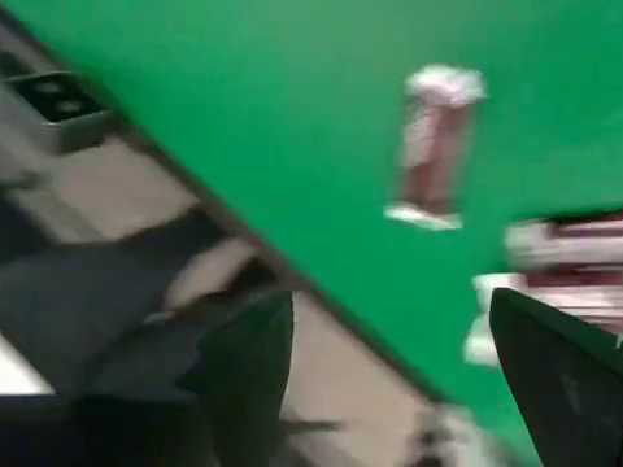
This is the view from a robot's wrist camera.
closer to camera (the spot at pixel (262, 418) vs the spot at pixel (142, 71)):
spot at pixel (262, 418)
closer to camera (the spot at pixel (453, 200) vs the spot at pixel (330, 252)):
spot at pixel (453, 200)
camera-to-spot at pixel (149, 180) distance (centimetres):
32
